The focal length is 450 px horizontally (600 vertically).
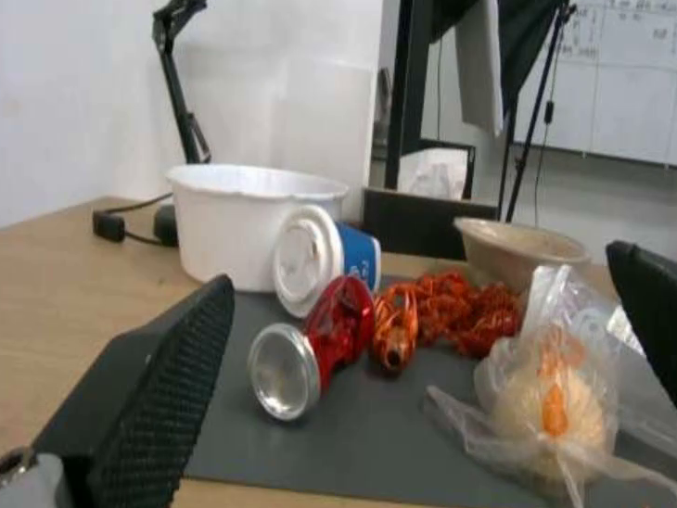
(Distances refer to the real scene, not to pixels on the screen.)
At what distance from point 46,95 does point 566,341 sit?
896mm

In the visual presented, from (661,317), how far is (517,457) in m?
0.202

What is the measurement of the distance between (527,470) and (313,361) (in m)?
0.140

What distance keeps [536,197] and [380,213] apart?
2.460m

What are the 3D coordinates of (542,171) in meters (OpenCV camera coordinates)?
(1.331, -0.401, 2.809)

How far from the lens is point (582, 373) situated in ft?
0.885

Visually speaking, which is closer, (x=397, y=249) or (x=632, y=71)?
(x=397, y=249)

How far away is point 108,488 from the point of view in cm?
7.0

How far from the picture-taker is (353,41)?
30.82 inches

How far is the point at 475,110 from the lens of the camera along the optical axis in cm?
138.5

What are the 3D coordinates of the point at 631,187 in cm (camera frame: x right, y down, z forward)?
(193.1, -32.5, 279.0)

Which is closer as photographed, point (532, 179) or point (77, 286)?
point (77, 286)

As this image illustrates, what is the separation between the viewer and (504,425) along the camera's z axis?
0.930ft

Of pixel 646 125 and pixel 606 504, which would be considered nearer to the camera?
pixel 606 504

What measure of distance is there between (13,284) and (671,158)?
2.993 meters

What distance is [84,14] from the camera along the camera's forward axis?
80.1cm

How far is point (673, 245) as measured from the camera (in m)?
2.833

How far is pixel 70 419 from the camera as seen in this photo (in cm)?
7.5

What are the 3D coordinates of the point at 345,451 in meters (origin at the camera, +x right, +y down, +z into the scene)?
(0.005, 0.094, 0.288)

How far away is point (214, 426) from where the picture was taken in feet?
0.977

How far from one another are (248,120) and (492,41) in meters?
0.749

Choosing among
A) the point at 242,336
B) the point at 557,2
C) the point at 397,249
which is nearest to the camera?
the point at 242,336

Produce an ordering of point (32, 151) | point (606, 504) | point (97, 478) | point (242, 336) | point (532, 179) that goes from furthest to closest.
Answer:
point (532, 179) > point (32, 151) > point (242, 336) > point (606, 504) > point (97, 478)
